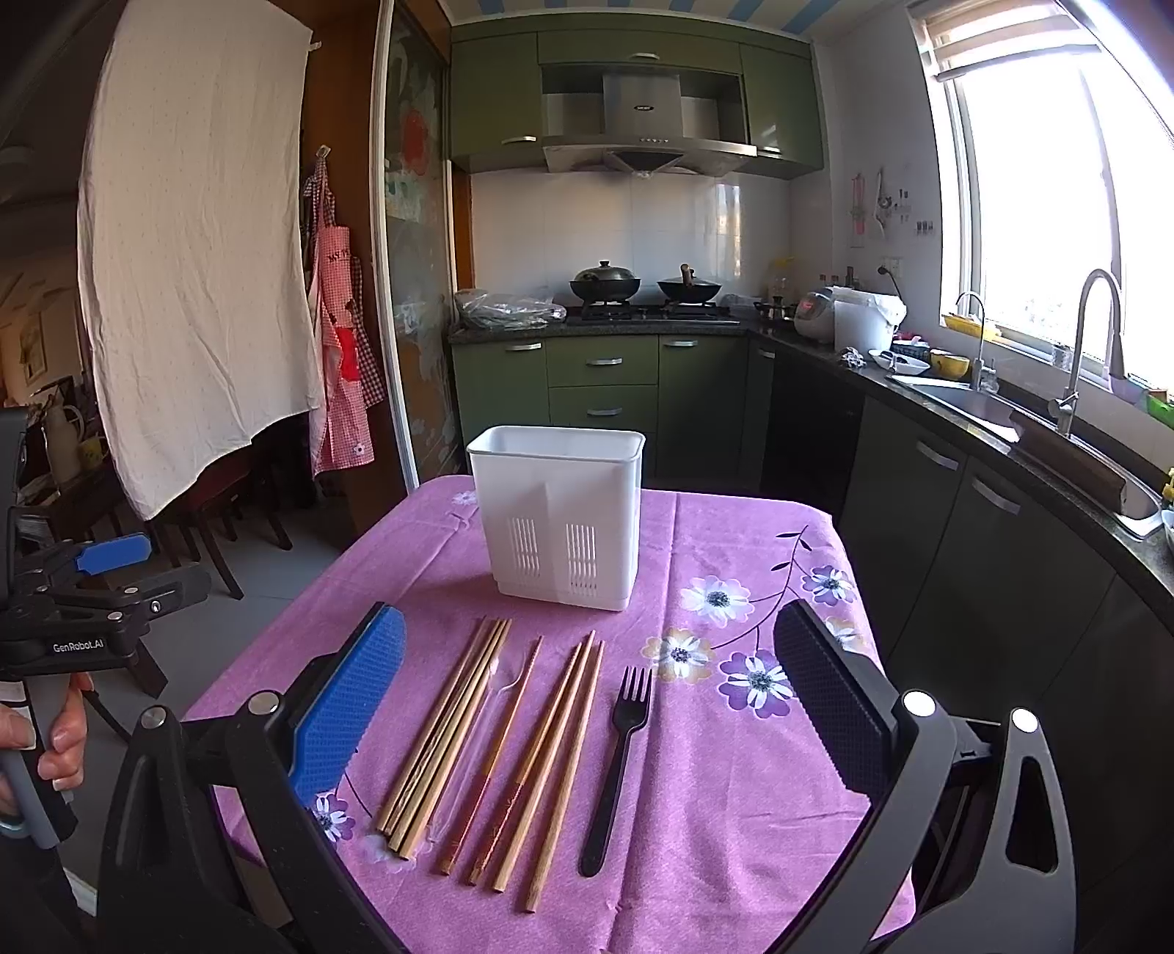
What would you say the width of the tall white plastic utensil holder seen at (x=556, y=492) is (inches)? Tell me briefly.
=> I'd estimate 5.5 inches.
I need to know which of the tall white plastic utensil holder seen at (x=556, y=492) and the dark fork seen at (x=629, y=717) is farther from the camera. Tell me briefly.
=> the tall white plastic utensil holder
